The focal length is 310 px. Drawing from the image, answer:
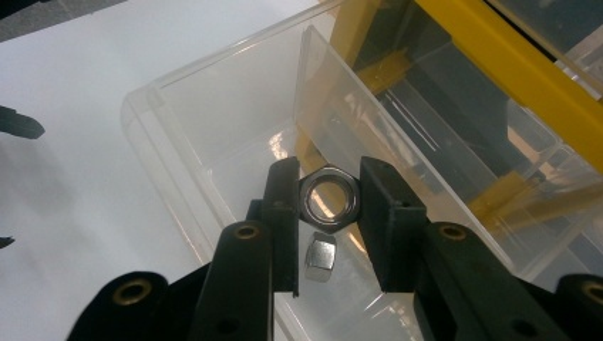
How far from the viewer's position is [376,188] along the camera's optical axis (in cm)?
8.6

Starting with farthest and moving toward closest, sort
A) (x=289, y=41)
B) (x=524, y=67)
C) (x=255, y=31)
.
(x=255, y=31) > (x=289, y=41) > (x=524, y=67)

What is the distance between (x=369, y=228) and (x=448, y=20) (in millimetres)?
85

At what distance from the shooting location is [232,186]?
11.59 inches

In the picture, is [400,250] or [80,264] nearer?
[400,250]

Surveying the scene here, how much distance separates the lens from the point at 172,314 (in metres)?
0.061

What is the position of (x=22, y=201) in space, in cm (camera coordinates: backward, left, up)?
(-26.2, 23.8, -2.6)

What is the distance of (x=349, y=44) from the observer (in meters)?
0.166

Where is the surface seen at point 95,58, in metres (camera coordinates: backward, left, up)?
(-0.325, 0.217, 0.118)

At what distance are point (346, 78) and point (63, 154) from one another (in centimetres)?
28.6

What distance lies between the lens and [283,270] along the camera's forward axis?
3.07 inches

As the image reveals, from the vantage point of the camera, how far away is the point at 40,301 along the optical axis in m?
0.237

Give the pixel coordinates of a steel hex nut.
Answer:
[327, 196]

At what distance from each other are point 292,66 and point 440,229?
0.107m

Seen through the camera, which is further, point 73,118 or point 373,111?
point 73,118

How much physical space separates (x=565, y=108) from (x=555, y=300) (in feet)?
0.225

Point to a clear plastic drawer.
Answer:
[214,107]

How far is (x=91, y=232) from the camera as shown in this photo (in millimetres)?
261

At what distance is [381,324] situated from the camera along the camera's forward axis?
266 millimetres
